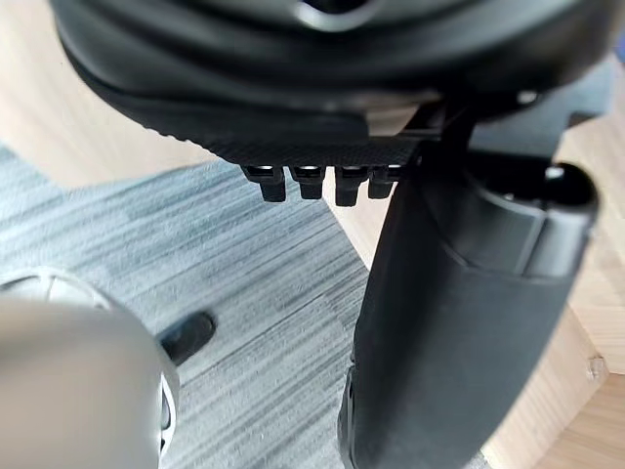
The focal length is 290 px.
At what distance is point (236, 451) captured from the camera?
1.752 feet

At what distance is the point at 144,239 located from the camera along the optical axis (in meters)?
0.565

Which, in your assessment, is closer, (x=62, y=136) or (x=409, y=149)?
(x=409, y=149)

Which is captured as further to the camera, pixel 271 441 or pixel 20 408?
pixel 271 441

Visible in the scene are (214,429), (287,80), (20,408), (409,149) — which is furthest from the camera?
(214,429)

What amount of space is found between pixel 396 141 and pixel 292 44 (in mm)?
29

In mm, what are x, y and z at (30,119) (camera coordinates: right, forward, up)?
(-352, 340, 154)

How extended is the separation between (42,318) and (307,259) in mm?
510

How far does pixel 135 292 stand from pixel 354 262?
0.443m

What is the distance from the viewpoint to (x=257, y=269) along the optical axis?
1.998 ft

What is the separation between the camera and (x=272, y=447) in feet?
1.805

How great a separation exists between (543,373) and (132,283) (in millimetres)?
858

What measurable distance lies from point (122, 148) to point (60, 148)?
0.248 feet

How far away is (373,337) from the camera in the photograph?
6.4 centimetres

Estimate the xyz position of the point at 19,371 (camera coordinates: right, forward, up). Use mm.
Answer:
(-127, 117, -51)

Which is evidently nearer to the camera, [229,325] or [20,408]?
[20,408]

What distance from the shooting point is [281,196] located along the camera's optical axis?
14.5 centimetres

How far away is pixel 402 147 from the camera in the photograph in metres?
0.065

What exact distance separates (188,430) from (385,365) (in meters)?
0.608

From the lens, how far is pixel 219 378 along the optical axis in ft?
1.806

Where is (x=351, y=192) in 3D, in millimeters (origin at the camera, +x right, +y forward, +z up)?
(13, 145, 28)

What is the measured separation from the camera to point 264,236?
626mm

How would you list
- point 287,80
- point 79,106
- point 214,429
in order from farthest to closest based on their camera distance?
point 214,429, point 79,106, point 287,80
